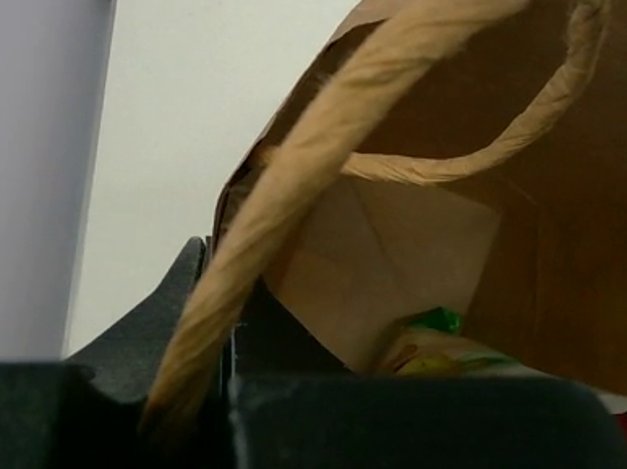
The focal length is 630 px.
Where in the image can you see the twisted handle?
[435,54]

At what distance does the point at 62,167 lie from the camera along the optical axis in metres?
0.569

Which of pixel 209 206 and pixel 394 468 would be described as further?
pixel 209 206

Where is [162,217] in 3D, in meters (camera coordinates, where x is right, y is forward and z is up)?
(-0.125, 0.515, 0.014)

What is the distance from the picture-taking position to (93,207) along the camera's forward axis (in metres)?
0.543

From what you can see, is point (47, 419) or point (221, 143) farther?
point (221, 143)

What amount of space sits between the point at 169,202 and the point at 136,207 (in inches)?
1.26

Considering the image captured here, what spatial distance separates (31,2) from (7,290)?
26.3cm

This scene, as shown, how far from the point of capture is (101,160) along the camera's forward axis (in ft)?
1.809

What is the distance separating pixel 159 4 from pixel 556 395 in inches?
24.13

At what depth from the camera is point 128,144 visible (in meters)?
0.547

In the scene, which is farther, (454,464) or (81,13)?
(81,13)

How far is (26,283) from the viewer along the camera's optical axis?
0.523 meters

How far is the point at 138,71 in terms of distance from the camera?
1.858 ft

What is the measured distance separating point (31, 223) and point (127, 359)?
508 mm

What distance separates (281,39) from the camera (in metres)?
0.525

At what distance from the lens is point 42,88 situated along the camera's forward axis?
550 millimetres

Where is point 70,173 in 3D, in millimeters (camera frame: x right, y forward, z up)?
(-231, 579, 57)
